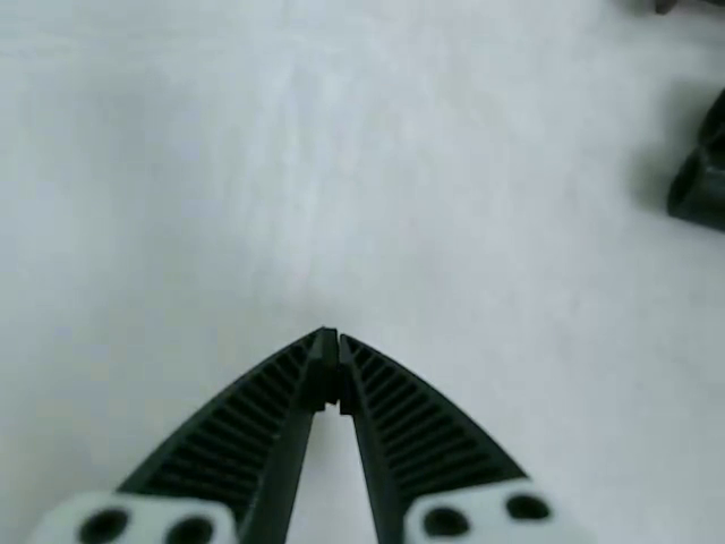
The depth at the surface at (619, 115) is 137 mm.
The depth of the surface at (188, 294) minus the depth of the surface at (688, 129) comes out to 20 mm.
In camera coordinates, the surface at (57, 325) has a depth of 161 mm.
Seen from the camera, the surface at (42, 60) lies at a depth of 172 mm.
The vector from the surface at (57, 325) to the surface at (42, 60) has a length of 90 mm.
